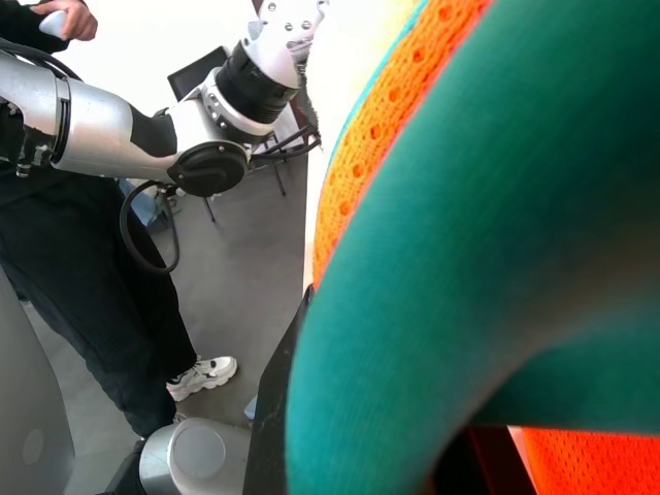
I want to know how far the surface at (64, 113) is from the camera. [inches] 10.9
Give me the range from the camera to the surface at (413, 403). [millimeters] 51
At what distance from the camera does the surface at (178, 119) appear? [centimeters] 33.1
